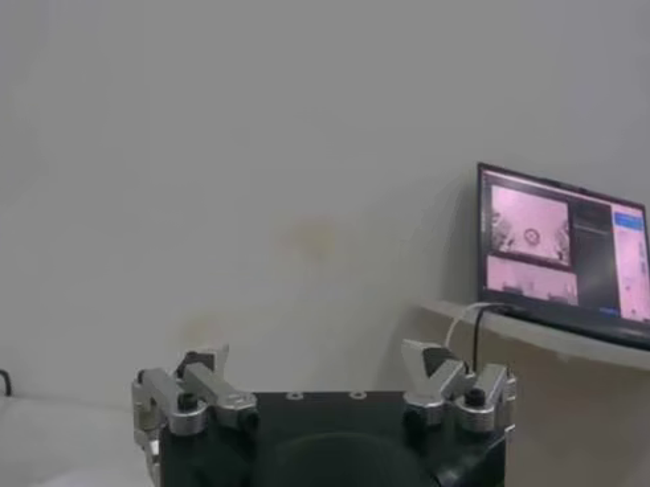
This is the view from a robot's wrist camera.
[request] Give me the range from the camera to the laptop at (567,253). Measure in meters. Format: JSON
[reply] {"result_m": 0.784}
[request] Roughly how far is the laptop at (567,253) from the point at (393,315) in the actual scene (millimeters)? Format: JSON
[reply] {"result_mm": 321}
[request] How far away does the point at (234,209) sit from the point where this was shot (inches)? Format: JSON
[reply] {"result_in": 27.4}
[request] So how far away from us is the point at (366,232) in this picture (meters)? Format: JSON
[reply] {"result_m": 0.754}
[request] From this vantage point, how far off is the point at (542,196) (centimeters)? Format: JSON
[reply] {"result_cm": 81.0}
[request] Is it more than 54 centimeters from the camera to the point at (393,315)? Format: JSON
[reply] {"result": true}
